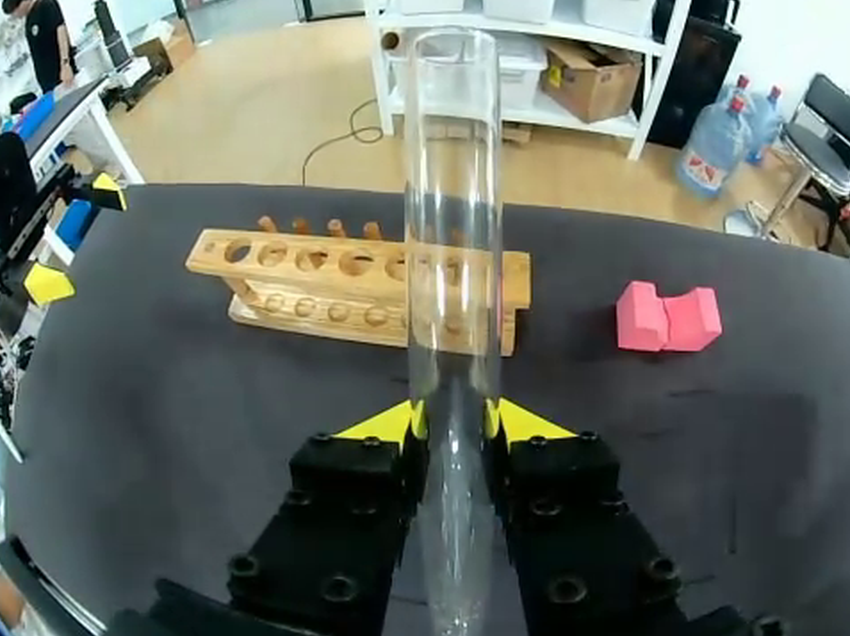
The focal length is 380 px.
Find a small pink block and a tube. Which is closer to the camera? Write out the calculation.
Small pink block: pixel (694, 314), depth ≈ 26.3 cm
Tube: pixel (451, 129), depth ≈ 9.2 cm
Depths: 9.2 < 26.3
Closer to the camera: tube
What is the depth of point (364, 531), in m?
0.057
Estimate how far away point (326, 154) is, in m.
1.607
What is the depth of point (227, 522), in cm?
18.9
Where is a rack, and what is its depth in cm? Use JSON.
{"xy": [385, 20], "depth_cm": 115.4}
